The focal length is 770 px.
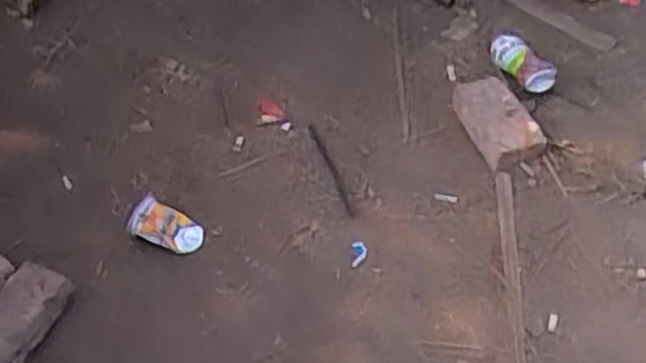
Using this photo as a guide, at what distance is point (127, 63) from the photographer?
138.6 cm

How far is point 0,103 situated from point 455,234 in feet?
2.818

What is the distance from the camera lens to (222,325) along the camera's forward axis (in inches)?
40.10

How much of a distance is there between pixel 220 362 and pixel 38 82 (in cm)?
71.3

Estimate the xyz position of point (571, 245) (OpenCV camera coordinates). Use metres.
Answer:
(0.346, 0.089, 1.084)

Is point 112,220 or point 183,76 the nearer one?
point 112,220

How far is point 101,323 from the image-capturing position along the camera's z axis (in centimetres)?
102.7

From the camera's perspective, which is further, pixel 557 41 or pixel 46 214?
pixel 557 41

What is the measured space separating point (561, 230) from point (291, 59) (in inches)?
22.49

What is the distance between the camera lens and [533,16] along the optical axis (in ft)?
4.705

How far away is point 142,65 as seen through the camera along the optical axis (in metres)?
1.376

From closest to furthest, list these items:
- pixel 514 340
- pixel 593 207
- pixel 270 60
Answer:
1. pixel 514 340
2. pixel 593 207
3. pixel 270 60

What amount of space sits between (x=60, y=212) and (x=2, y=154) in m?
0.184

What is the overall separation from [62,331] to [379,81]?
2.122 ft

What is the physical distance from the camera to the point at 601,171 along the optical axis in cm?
116.8

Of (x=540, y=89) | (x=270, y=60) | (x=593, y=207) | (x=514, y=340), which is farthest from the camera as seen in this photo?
(x=270, y=60)

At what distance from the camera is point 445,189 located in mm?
1130

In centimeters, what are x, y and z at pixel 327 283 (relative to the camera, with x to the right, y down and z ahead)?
(0.6, 14.0, 105.1)

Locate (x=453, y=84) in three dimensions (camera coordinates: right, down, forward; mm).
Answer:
(215, -159, 1278)

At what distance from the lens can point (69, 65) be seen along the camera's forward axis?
1.429m

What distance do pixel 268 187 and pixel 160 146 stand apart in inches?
9.14

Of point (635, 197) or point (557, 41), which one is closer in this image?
point (635, 197)

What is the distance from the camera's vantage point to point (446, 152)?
1191mm
